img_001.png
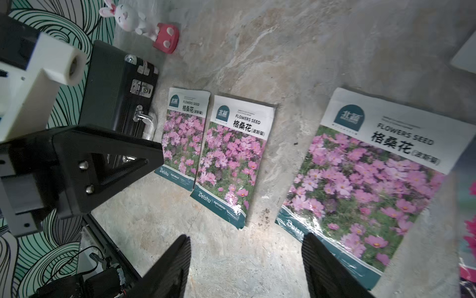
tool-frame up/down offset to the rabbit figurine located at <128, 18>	Up by 148 mm
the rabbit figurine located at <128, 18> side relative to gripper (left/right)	Left
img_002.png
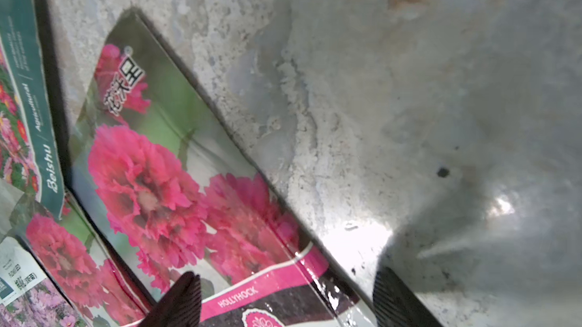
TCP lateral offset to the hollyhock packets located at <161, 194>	Left by 55 mm
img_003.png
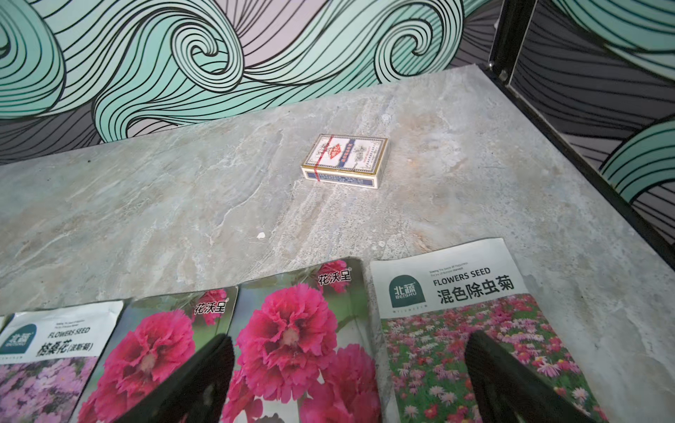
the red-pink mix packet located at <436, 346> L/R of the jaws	Right
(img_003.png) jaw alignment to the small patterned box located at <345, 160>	Right by 0 mm / up by 15 mm
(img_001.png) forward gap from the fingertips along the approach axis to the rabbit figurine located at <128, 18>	309 mm
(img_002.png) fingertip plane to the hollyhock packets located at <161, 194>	34 mm
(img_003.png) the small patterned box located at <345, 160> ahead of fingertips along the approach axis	195 mm
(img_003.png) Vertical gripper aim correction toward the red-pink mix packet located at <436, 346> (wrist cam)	Down
